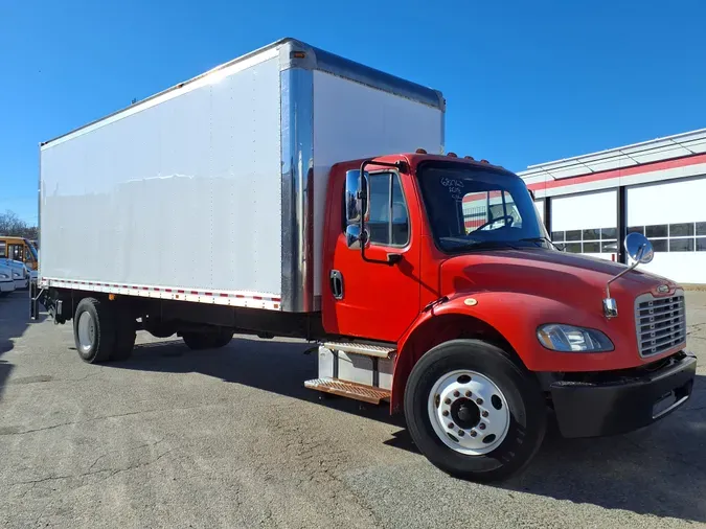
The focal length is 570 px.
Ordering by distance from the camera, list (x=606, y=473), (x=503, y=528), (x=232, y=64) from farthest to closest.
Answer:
(x=232, y=64), (x=606, y=473), (x=503, y=528)

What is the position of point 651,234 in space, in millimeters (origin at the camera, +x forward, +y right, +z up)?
(23781, 12512, 1251)

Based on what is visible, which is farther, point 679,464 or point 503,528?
point 679,464

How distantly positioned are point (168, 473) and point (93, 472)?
0.58 m

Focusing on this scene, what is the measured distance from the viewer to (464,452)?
4004 mm

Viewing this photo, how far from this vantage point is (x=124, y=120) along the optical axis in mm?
7824

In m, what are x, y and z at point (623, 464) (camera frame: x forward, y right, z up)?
(4.32, 2.07, -1.53)

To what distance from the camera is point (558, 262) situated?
425 centimetres

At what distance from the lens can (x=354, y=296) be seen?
5.14 metres

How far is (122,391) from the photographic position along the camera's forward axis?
6906mm

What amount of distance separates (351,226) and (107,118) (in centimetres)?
513

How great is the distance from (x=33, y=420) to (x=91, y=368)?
9.47 ft

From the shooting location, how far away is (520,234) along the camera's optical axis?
16.6ft

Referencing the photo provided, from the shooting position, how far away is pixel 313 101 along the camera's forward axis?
532 centimetres

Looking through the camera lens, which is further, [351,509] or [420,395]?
[420,395]

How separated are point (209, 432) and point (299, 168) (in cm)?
256

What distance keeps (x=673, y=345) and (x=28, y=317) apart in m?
16.6

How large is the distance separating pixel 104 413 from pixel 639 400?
16.5 ft

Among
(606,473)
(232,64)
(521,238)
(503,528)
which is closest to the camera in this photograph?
(503,528)

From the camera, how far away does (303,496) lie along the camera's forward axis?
12.4 ft

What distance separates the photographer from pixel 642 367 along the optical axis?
3.99 m

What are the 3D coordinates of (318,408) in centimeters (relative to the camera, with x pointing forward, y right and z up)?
(601, -37, -152)
